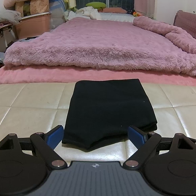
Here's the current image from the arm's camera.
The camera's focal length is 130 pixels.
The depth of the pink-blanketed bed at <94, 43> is 55.2 cm.
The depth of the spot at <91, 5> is 193.5 cm.
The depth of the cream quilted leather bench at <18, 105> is 38.7 cm.
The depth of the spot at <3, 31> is 107.1 cm.
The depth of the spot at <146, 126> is 29.2 cm.
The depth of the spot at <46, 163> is 6.0 cm.
